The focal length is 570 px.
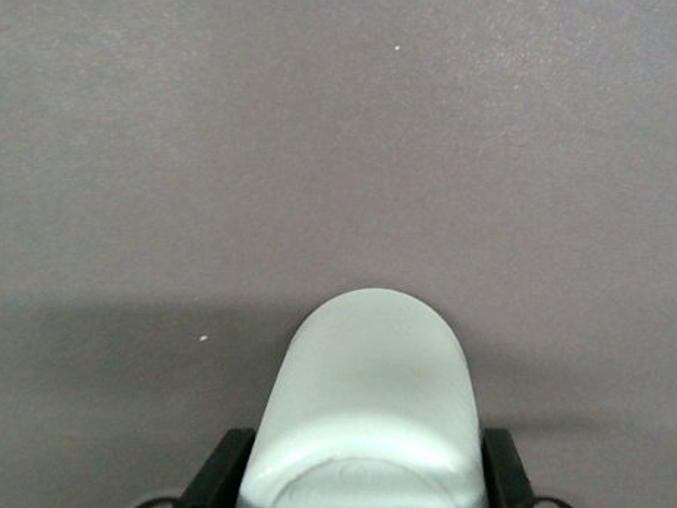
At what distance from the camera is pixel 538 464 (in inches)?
7.94

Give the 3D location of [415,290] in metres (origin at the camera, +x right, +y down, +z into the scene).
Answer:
(0.027, 0.013, 0.199)

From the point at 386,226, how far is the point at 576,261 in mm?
68

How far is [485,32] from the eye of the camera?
0.617ft

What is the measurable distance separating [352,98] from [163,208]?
0.248 ft

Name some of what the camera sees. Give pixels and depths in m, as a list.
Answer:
- green cup [368, 394]: 0.125 m

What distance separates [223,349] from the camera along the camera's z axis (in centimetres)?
20.7

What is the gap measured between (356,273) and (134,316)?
0.265 ft

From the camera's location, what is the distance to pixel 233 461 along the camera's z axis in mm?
141

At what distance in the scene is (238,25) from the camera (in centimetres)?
19.5

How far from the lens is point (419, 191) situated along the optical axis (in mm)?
195

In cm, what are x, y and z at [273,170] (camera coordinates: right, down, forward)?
(-2.2, -2.9, 19.9)

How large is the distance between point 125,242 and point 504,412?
14.8 centimetres

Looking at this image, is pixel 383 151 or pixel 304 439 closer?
pixel 304 439

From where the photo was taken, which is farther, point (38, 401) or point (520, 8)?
point (38, 401)

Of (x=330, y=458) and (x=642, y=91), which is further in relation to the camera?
(x=642, y=91)

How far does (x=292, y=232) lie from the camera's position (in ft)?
0.658

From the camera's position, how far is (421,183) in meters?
0.195
